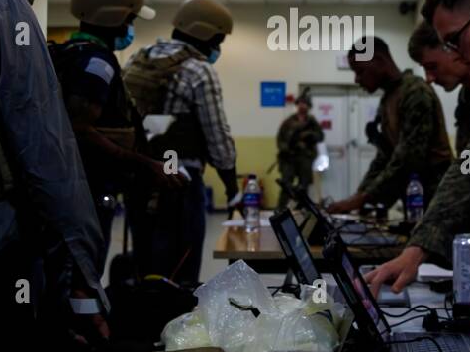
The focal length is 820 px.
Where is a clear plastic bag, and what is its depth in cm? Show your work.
Position in the image: (250, 326)
Opposite edges: (170, 321), (344, 321)
Apparent span = 344 − 170 = 174 px
Real span ≈ 30.0 cm
Depth = focal length × real span / apparent span = 820 × 30.0 / 174 = 141.4 cm
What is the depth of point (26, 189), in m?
1.433
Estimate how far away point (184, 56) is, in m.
3.342
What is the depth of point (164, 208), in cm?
307.4
